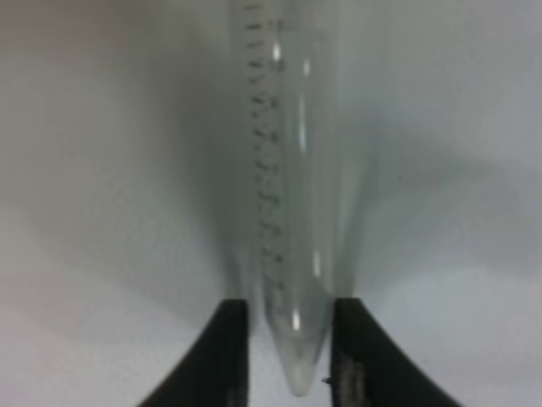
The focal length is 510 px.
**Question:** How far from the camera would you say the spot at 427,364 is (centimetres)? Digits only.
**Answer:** 13.5

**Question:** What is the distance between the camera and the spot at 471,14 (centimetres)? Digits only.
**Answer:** 10.6

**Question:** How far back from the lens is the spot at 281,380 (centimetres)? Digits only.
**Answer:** 13.5

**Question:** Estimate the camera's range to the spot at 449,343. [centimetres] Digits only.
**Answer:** 13.2

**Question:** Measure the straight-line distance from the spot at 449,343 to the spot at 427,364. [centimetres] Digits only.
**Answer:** 0.8

